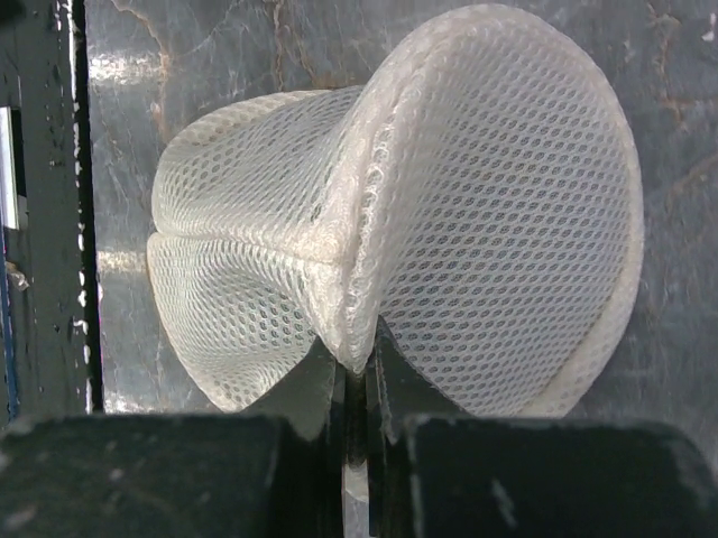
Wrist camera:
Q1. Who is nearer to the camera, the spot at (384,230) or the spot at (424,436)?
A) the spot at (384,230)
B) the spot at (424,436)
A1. B)

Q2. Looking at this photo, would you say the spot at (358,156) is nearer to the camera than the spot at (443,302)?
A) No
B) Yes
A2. B)

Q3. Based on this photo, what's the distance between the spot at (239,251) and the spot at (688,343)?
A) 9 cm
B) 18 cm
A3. B)

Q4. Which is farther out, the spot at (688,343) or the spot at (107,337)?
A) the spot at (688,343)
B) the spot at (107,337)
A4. B)

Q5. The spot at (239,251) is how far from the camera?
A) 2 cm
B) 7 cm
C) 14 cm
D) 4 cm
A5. C)

